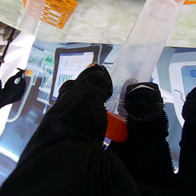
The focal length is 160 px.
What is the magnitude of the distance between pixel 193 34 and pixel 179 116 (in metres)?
0.271

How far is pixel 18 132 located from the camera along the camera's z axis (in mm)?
1122

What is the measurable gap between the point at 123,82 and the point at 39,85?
1044 mm

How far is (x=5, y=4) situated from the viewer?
2.006ft

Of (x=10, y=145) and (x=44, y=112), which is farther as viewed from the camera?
(x=10, y=145)

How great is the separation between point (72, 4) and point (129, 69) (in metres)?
0.239

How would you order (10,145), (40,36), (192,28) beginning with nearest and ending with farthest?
(192,28) < (40,36) < (10,145)

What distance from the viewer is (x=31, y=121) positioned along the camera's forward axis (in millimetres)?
1068

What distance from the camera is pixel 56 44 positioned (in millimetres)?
1083

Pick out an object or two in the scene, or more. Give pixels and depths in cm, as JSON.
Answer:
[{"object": "capped test tube", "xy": [145, 46], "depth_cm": 12.7}]

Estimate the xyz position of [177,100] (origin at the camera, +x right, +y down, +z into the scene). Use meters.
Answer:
(0.271, 0.007, 0.531)

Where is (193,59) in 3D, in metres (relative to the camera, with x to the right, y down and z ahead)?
(0.326, -0.130, 0.523)

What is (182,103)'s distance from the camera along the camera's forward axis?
1.696 feet

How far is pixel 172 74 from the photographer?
22.07 inches

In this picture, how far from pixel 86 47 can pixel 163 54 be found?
1.461 feet

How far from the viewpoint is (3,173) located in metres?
1.116

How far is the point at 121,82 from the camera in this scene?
0.419ft

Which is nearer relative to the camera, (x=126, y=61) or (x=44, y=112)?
(x=126, y=61)
